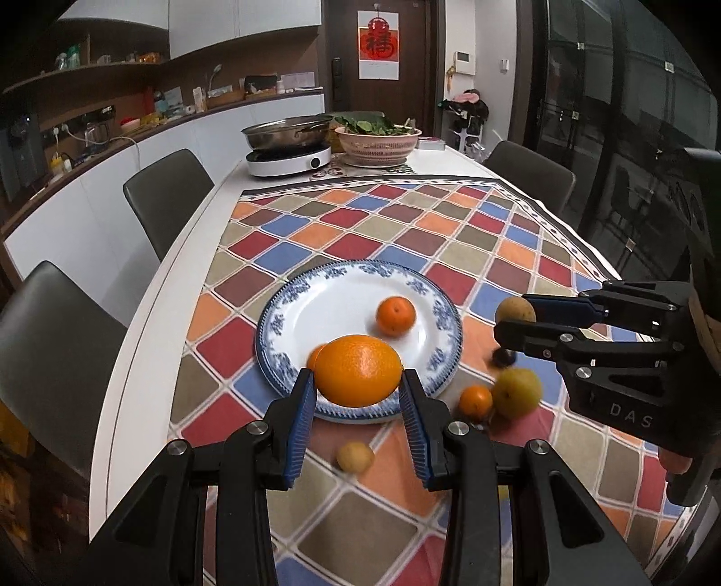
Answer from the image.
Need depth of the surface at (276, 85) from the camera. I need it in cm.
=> From the lens, the surface at (276, 85) is about 141.6 cm away.
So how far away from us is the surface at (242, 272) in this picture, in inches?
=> Looking through the camera, the surface at (242, 272) is about 14.9 in away.
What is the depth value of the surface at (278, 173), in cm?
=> The range from the camera to the surface at (278, 173) is 63.6 cm.
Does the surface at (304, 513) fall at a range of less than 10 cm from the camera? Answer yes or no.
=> no
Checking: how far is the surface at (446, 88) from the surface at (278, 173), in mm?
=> The distance of the surface at (446, 88) from the surface at (278, 173) is about 1956 mm.
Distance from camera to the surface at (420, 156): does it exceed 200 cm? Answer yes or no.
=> no
